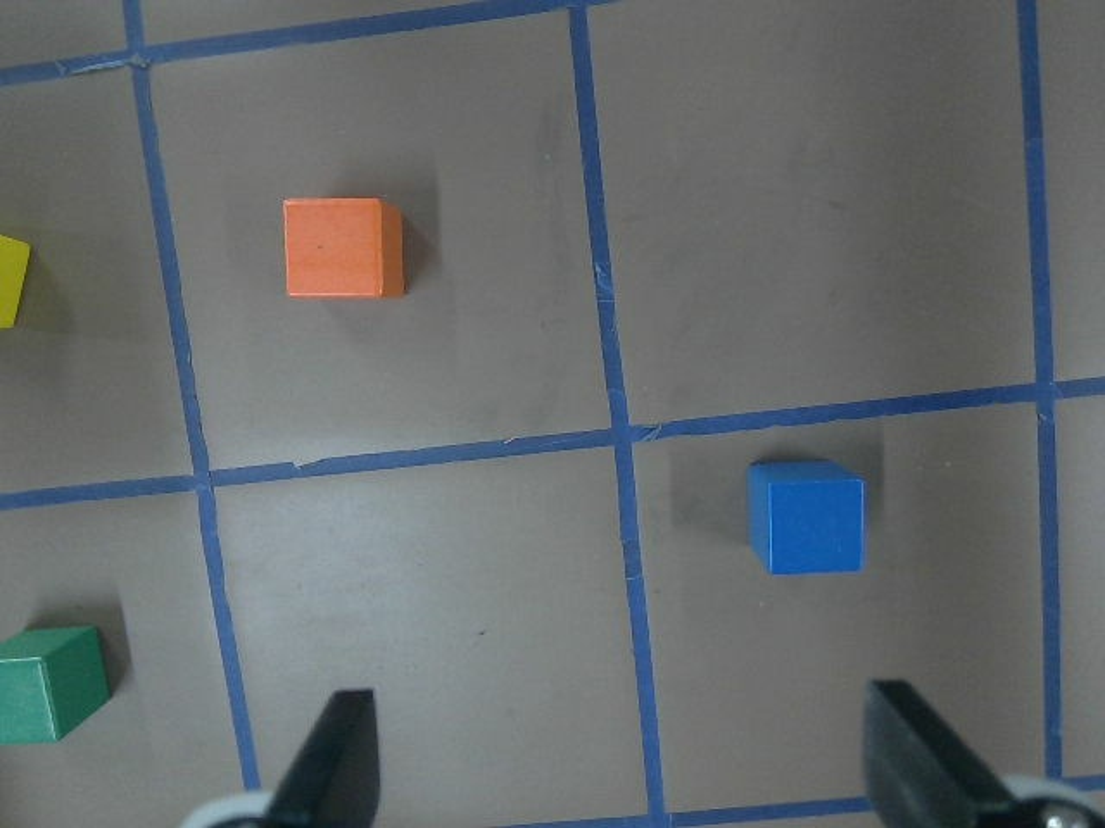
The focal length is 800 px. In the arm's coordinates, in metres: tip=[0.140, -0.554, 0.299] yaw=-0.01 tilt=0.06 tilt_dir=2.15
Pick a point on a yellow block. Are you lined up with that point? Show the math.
Yellow block: pixel (12, 250)
Spot straight below the gripper: (597, 483)
Offset right in the image: about -0.317 m
Offset up in the image: about 0.137 m
Image right, in the arm's axes = (cos(yaw), sin(yaw)) = (cos(-0.01), sin(-0.01)) = (1.000, -0.010)
Image up, in the arm's axes = (-sin(yaw), cos(yaw)) = (0.010, 1.000)
Move = offset right * image right + offset up * image up = -0.317 * (1.000, -0.010) + 0.137 * (0.010, 1.000) = (-0.316, 0.140) m
Target = tip + move = (0.140, -0.554) + (-0.316, 0.140) = (-0.176, -0.414) m
Length of the move = sqrt((-0.316)^2 + 0.140^2) = 0.346 m
Lined up (within 0.02 m)? 0.346 >= 0.02, so no
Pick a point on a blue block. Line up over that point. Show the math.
Blue block: pixel (803, 504)
Spot straight below the gripper: (597, 483)
Offset right in the image: about 0.105 m
Offset up in the image: about -0.006 m
Image right, in the arm's axes = (cos(yaw), sin(yaw)) = (cos(-0.01), sin(-0.01)) = (1.000, -0.010)
Image up, in the arm's axes = (-sin(yaw), cos(yaw)) = (0.010, 1.000)
Move = offset right * image right + offset up * image up = 0.105 * (1.000, -0.010) + (-0.006) * (0.010, 1.000) = (0.105, -0.007) m
Target = tip + move = (0.140, -0.554) + (0.105, -0.007) = (0.245, -0.561) m
Length of the move = sqrt(0.105^2 + (-0.007)^2) = 0.105 m
Lined up before the move (within 0.02 m)? 0.105 >= 0.02, so no
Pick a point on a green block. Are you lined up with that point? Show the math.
Green block: pixel (52, 668)
Spot straight below the gripper: (597, 483)
Offset right in the image: about -0.301 m
Offset up in the image: about -0.093 m
Image right, in the arm's axes = (cos(yaw), sin(yaw)) = (cos(-0.01), sin(-0.01)) = (1.000, -0.010)
Image up, in the arm's axes = (-sin(yaw), cos(yaw)) = (0.010, 1.000)
Move = offset right * image right + offset up * image up = -0.301 * (1.000, -0.010) + (-0.093) * (0.010, 1.000) = (-0.302, -0.090) m
Target = tip + move = (0.140, -0.554) + (-0.302, -0.090) = (-0.162, -0.644) m
Length of the move = sqrt((-0.302)^2 + (-0.090)^2) = 0.315 m
Lined up (within 0.02 m)? 0.315 >= 0.02, so no
